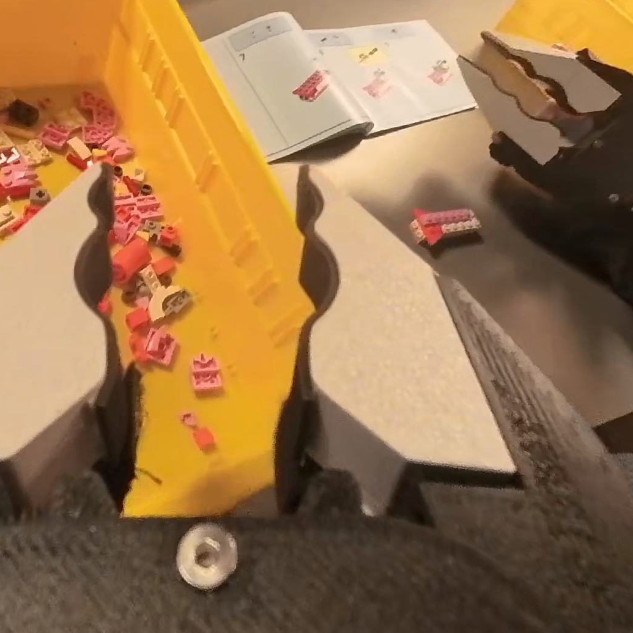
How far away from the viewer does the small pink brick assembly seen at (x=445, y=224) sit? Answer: Somewhere near 39.8 centimetres.
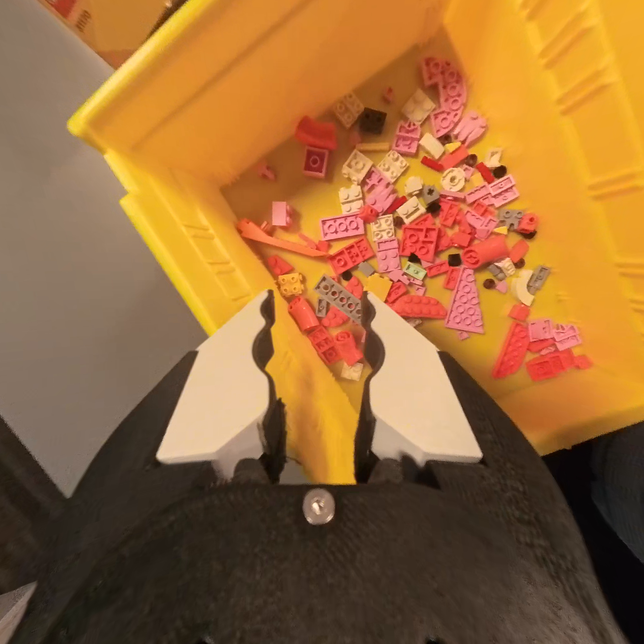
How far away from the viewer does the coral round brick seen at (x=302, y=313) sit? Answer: Somewhere near 21.4 centimetres.
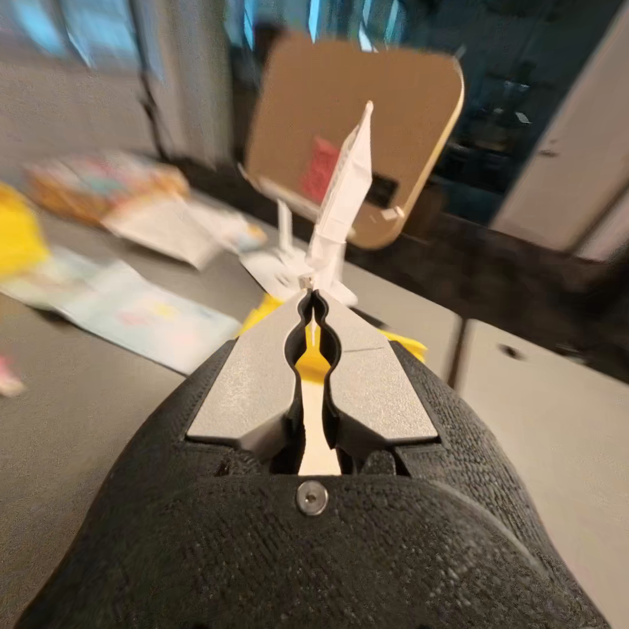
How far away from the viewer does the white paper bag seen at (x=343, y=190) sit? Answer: Somewhere near 13.3 centimetres.
